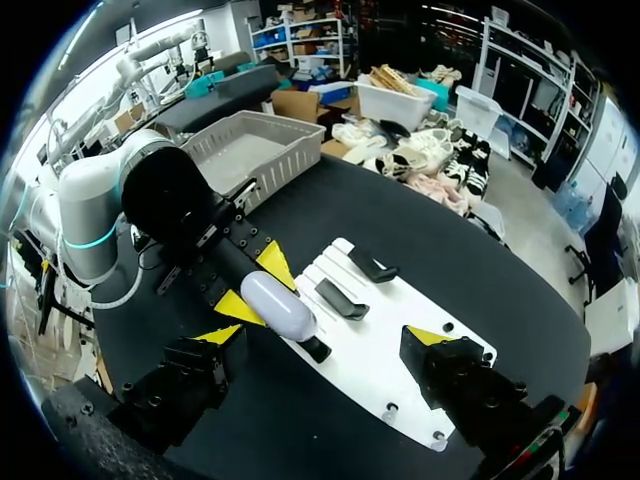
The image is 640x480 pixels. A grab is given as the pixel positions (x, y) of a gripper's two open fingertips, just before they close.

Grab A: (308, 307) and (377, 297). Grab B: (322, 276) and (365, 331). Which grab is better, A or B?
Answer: B

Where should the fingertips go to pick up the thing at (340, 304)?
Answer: [[316, 282], [366, 329]]

